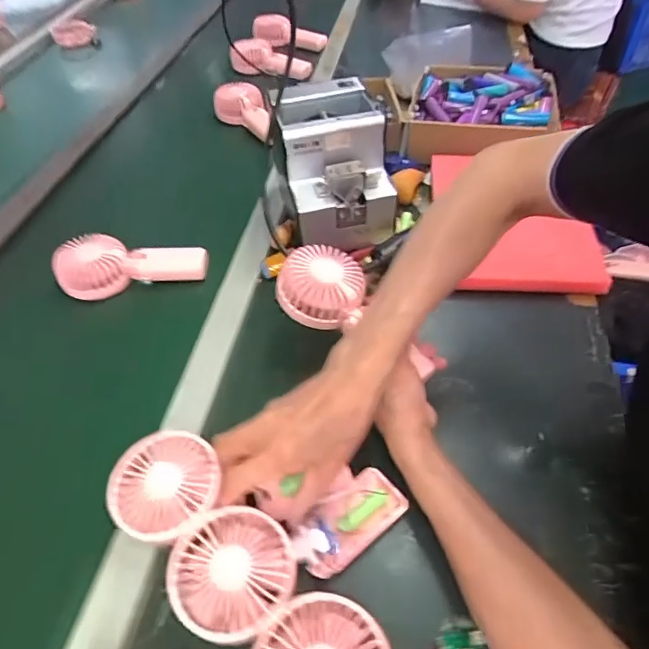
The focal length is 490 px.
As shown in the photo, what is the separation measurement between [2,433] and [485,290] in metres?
0.673

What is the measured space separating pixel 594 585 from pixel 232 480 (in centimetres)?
28.7

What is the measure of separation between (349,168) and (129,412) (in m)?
0.487

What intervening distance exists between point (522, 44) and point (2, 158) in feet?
3.557

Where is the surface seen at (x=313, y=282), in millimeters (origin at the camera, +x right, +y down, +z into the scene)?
(-11, -41, 480)

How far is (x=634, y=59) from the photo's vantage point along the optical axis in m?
1.917

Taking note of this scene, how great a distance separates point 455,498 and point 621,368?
45.8cm

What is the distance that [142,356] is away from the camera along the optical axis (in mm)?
737

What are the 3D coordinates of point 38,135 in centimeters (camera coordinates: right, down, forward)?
(-58.2, -38.5, 99.7)

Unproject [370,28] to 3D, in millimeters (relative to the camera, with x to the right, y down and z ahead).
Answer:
(99, -636, 1051)

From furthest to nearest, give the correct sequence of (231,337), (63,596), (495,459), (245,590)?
(63,596) → (231,337) → (495,459) → (245,590)

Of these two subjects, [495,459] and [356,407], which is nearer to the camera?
[356,407]

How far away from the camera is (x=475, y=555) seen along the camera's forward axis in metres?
0.350

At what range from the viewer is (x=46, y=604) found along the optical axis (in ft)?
2.158

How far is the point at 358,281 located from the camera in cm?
49.3

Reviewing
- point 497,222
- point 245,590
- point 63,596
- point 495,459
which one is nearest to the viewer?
point 245,590

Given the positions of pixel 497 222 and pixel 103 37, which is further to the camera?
pixel 103 37

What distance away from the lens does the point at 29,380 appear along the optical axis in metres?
0.687

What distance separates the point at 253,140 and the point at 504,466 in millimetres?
680

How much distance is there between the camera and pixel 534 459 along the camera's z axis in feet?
1.469

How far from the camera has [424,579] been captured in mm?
455

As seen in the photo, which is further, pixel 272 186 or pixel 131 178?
pixel 131 178

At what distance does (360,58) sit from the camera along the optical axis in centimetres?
108.0
